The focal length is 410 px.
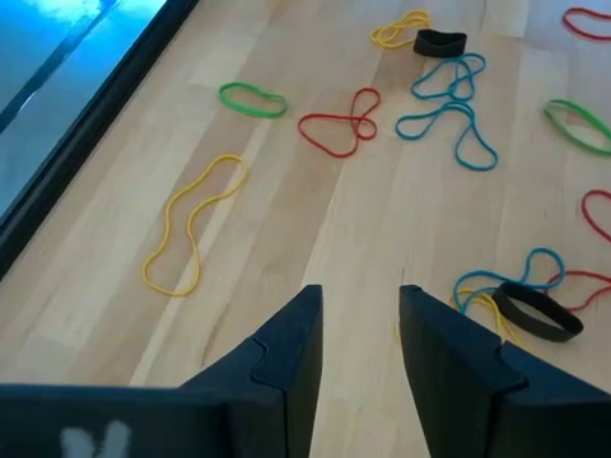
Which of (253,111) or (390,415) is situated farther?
(253,111)

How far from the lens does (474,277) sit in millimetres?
314

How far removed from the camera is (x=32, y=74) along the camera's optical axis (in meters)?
1.54

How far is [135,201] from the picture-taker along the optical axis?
0.37m

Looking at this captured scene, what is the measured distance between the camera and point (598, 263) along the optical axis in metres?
0.31

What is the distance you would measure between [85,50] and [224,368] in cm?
188.0

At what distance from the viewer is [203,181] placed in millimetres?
377

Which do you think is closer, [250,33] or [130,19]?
[250,33]

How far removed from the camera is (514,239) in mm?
327

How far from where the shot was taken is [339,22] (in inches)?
18.67

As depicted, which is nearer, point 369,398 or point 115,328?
point 369,398

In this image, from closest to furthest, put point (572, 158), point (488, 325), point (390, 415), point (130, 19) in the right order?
point (390, 415) < point (488, 325) < point (572, 158) < point (130, 19)

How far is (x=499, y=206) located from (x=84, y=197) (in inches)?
14.41

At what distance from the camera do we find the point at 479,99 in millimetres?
402

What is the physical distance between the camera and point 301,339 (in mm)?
74

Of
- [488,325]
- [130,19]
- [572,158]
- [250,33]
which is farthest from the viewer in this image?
[130,19]

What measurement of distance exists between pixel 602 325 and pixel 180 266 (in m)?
0.32

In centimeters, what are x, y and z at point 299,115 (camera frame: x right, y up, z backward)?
(-0.6, 11.2, -40.8)

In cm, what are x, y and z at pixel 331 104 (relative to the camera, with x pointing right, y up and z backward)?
(2.6, 12.3, -41.1)

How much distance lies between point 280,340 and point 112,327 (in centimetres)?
28.7

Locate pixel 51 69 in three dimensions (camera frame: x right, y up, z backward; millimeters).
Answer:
(-942, 592, -1532)

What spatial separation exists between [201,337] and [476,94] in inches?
13.45

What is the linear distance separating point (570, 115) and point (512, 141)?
0.223 ft
